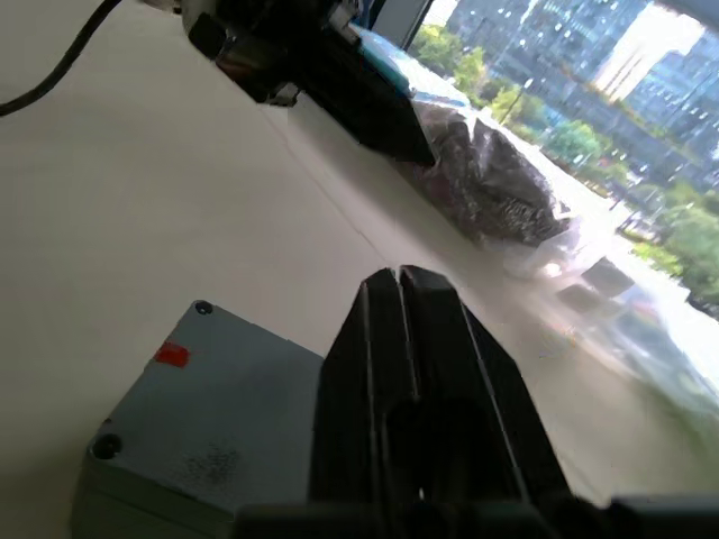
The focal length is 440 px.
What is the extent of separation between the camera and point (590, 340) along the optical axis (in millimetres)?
483

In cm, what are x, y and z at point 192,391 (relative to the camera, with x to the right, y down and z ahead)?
(-5.4, 4.1, 14.1)

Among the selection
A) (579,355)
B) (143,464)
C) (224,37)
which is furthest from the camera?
(579,355)

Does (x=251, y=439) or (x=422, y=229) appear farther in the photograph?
(x=422, y=229)

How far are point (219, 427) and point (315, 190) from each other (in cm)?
31.4

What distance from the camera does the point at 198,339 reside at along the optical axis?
159 mm

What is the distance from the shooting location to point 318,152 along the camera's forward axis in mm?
494

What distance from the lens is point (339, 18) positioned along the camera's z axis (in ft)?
0.577

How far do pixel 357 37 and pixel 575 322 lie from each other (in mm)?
432

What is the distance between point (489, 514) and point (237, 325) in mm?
135

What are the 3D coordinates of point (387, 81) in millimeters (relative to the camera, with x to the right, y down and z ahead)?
(11, -76, 181)

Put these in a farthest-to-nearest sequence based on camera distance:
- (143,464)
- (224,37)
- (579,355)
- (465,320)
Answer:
(579,355), (224,37), (143,464), (465,320)

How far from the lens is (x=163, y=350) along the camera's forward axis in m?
0.148

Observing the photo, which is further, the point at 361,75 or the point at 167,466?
the point at 361,75

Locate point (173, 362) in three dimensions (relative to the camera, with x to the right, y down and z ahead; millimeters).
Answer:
(-63, 32, 147)

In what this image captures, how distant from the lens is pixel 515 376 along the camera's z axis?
0.221 feet

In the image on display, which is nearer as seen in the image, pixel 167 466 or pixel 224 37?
pixel 167 466

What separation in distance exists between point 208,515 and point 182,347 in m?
0.056

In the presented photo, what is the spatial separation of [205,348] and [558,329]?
41.2 cm

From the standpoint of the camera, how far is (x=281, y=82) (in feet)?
0.631

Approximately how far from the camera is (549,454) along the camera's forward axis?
0.200ft

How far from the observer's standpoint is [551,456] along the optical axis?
0.061 meters
